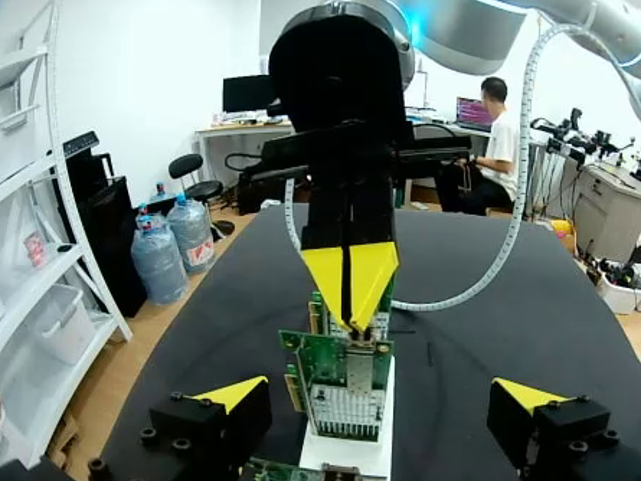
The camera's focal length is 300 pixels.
Q1. Does the camera see point x=442, y=42 from a shorter distance than point x=357, y=265? (yes/no)
A1. no

Q2. Work out how far point x=611, y=218 is from point x=307, y=389. [centimeters]
A2. roughly 201.2 cm

Q3. What's the depth to point x=558, y=375, in centimeters?
A3. roughly 25.0 cm

Q4. Please determine how far apart point x=558, y=375 and point x=441, y=421 are. [centimeters]
A4. roughly 16.7 cm

Q5. Identify the one closer to the camera: point x=441, y=421 or point x=611, y=218.
A5. point x=441, y=421

Q6. Camera-to-point x=307, y=389 range, in centimeters?
A6. roughly 18.2 cm

